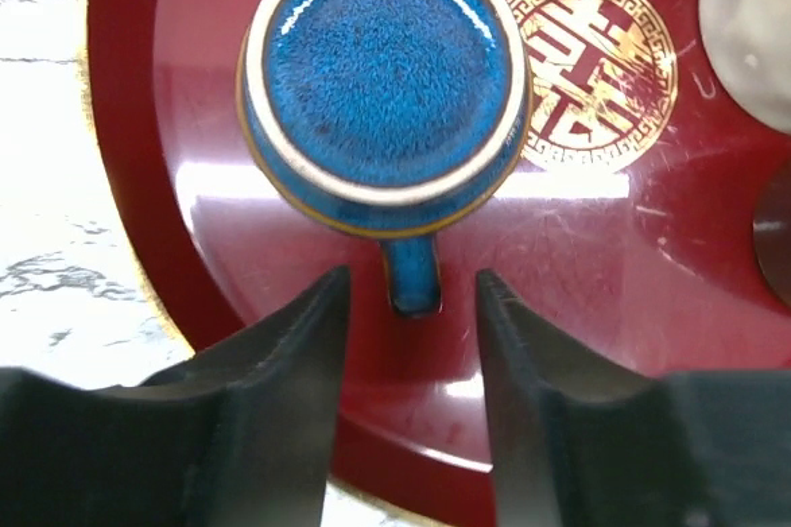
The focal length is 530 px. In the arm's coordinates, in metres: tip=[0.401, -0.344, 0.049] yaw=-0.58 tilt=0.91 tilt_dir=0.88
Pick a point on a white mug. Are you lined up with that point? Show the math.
White mug: pixel (779, 12)
Going straight down, the gripper lands at: (412, 281)
Error right in the image: about 0.105 m
Error up in the image: about 0.077 m
Image right, in the arm's axes = (cos(yaw), sin(yaw)) = (cos(-0.58), sin(-0.58)) = (0.836, -0.548)
Image up, in the arm's axes = (-sin(yaw), cos(yaw)) = (0.548, 0.836)
Move = error right * image right + error up * image up = 0.105 * (0.836, -0.548) + 0.077 * (0.548, 0.836) = (0.130, 0.007) m
Goal = tip + move = (0.401, -0.344) + (0.130, 0.007) = (0.531, -0.337) m
Length of the move = sqrt(0.130^2 + 0.007^2) = 0.130 m
Lined up (within 0.02 m)? 0.130 >= 0.02, so no
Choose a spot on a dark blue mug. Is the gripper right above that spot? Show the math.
Dark blue mug: pixel (384, 77)
Going straight down, the gripper lands at: (412, 281)
Error right in the image: about -0.010 m
Error up in the image: about 0.043 m
Image right, in the arm's axes = (cos(yaw), sin(yaw)) = (cos(-0.58), sin(-0.58)) = (0.836, -0.548)
Image up, in the arm's axes = (-sin(yaw), cos(yaw)) = (0.548, 0.836)
Move = error right * image right + error up * image up = -0.010 * (0.836, -0.548) + 0.043 * (0.548, 0.836) = (0.015, 0.041) m
Goal = tip + move = (0.401, -0.344) + (0.015, 0.041) = (0.416, -0.303) m
Length of the move = sqrt(0.015^2 + 0.041^2) = 0.044 m
Lined up (within 0.02 m)? 0.044 >= 0.02, so no
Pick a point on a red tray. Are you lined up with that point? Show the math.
Red tray: pixel (617, 228)
Going straight down, the gripper lands at: (412, 281)
Error right in the image: about 0.074 m
Error up in the image: about 0.015 m
Image right, in the arm's axes = (cos(yaw), sin(yaw)) = (cos(-0.58), sin(-0.58)) = (0.836, -0.548)
Image up, in the arm's axes = (-sin(yaw), cos(yaw)) = (0.548, 0.836)
Move = error right * image right + error up * image up = 0.074 * (0.836, -0.548) + 0.015 * (0.548, 0.836) = (0.070, -0.028) m
Goal = tip + move = (0.401, -0.344) + (0.070, -0.028) = (0.471, -0.372) m
Length of the move = sqrt(0.070^2 + (-0.028)^2) = 0.075 m
Lined up (within 0.02 m)? 0.075 >= 0.02, so no
